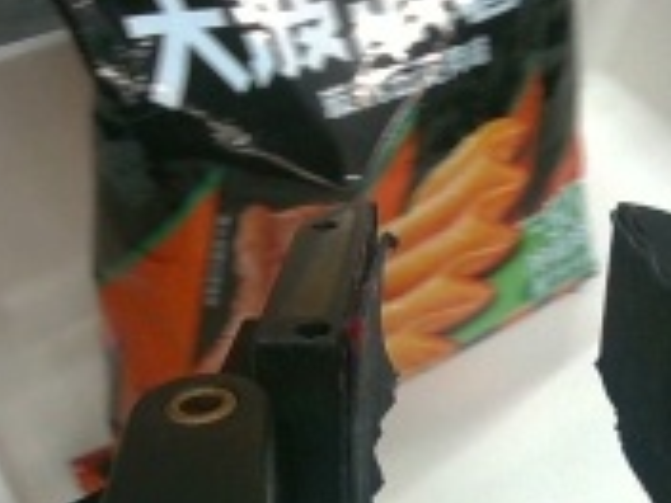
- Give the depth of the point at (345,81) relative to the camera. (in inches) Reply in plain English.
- 6.6 inches.
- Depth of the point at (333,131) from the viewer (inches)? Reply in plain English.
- Approximately 6.6 inches.
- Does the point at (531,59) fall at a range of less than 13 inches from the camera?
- Yep
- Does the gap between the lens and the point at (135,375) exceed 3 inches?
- Yep
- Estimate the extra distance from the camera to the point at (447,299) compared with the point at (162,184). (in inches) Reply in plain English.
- Something like 1.9 inches.
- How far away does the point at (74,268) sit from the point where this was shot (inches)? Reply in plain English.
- Maybe 10.3 inches.
